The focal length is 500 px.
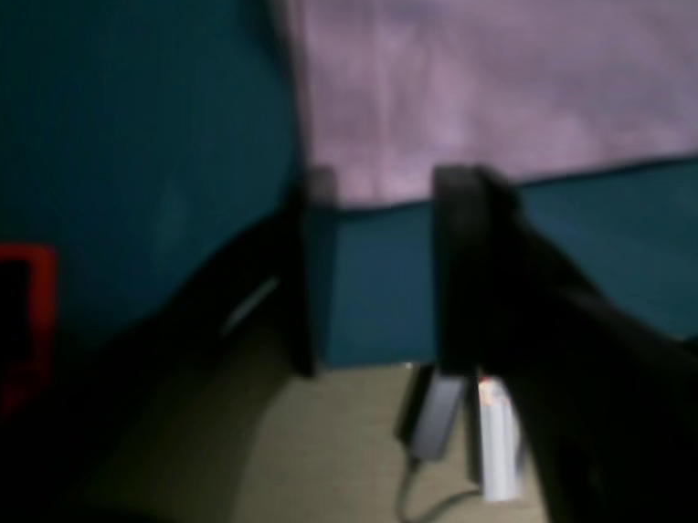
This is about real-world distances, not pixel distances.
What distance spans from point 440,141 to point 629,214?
74 mm

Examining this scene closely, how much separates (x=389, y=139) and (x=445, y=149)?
0.062ft

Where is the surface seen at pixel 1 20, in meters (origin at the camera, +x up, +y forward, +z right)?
(0.077, 0.166, -0.110)

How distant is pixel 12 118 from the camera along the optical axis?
0.547 ft

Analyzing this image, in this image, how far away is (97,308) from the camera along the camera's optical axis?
6.60 inches

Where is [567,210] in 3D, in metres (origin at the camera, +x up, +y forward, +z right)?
(0.018, 0.168, 0.078)

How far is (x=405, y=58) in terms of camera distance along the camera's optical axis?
16.3 centimetres

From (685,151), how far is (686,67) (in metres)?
0.030

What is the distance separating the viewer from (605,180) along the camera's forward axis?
16.8cm

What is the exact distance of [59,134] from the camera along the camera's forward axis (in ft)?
0.547

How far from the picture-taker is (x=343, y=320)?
16.9 centimetres

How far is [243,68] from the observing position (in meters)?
0.166

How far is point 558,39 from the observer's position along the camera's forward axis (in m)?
0.163

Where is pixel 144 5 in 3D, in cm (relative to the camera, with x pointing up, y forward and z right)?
(8.4, 16.6, -6.6)

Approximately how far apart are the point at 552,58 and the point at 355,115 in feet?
0.233

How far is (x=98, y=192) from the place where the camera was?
0.167 metres

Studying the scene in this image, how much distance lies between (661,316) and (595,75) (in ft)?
0.295

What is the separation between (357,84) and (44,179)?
0.104 metres
